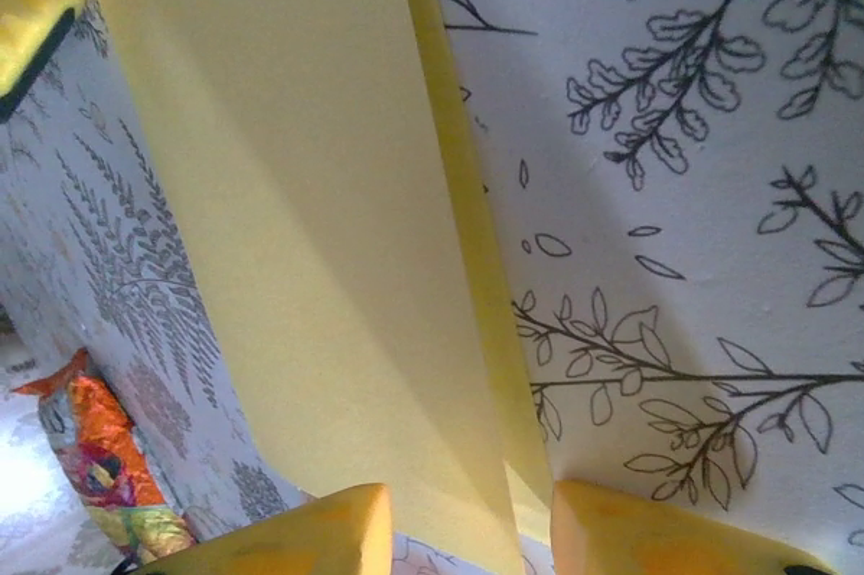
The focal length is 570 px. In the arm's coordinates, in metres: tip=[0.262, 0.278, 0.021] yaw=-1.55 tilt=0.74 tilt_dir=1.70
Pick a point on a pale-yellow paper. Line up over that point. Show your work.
Pale-yellow paper: at (274, 68)
Where the gripper would land: (508, 476)
Gap right in the picture: about -0.048 m
Gap up in the picture: about 0.064 m
Picture right, in the arm's axes = (cos(yaw), sin(yaw)) = (cos(-1.55), sin(-1.55)) = (0.021, -1.000)
Picture up, in the arm's axes = (-sin(yaw), cos(yaw)) = (1.000, 0.021)
Move = gap right * picture right + gap up * picture up = -0.048 * (0.021, -1.000) + 0.064 * (1.000, 0.021) = (0.063, 0.049) m
Goal = tip + move = (0.262, 0.278) + (0.063, 0.049) = (0.325, 0.327) m
Length of the move = sqrt(0.063^2 + 0.049^2) = 0.080 m
Lined up already (within 0.02 m)? 0.080 >= 0.02, so no
